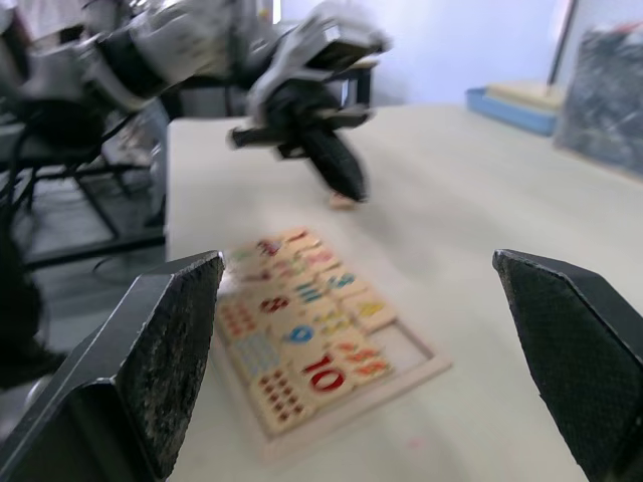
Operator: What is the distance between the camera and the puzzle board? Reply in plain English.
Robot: Looking through the camera, the puzzle board is about 25.0 centimeters away.
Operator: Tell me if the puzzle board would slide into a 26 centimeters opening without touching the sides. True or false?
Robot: True.
